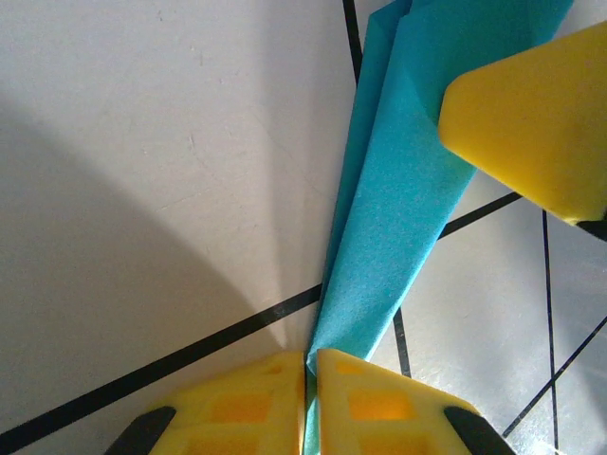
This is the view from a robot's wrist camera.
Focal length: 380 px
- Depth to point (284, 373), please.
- The image puts point (284, 373) at a depth of 0.077 meters.
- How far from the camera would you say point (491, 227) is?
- The distance from the camera to point (491, 227) comes out to 0.141 meters.
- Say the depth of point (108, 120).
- The image puts point (108, 120) at a depth of 0.066 meters.
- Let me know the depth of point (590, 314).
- Point (590, 314) has a depth from the camera of 0.208 meters.
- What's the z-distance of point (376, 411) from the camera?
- The distance from the camera to point (376, 411) is 0.073 meters.
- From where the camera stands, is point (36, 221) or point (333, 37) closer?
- Comparing point (36, 221) and point (333, 37), the smaller distance from the camera belongs to point (36, 221).
